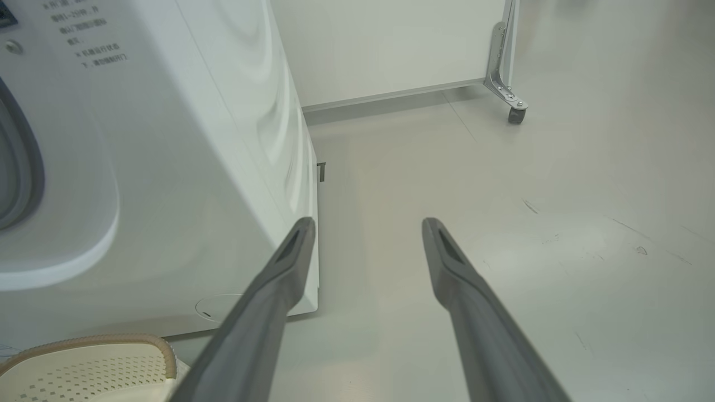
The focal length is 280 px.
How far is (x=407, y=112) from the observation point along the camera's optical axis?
926mm

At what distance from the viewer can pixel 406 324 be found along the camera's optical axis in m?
0.428

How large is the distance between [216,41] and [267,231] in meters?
0.176

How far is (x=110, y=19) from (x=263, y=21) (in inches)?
14.12

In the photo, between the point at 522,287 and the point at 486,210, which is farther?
the point at 486,210

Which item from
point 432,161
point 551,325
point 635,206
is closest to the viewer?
point 551,325

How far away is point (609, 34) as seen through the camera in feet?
3.960

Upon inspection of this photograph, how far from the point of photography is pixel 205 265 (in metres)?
0.302

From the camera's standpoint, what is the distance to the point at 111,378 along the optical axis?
352 mm

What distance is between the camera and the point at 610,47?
1.097m

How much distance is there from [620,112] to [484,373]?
1043 mm

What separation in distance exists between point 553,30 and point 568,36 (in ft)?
0.378

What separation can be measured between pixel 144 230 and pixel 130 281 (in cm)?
9.7

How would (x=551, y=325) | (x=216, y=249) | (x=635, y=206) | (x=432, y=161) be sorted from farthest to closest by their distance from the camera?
(x=432, y=161) > (x=635, y=206) > (x=551, y=325) > (x=216, y=249)

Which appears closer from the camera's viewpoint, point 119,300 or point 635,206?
point 119,300

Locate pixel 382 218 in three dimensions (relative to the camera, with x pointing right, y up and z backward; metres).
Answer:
(0.052, 0.007, -0.598)

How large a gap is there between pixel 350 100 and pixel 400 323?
26.35 inches

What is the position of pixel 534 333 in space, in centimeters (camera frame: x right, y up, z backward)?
(25.3, -16.2, -39.1)

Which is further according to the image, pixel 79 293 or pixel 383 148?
pixel 383 148

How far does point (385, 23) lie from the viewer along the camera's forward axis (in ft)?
2.297

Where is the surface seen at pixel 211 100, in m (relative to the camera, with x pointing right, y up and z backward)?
(-0.112, 0.092, -0.209)

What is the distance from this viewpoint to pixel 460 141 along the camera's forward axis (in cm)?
76.1

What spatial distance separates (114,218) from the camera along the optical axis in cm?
24.2
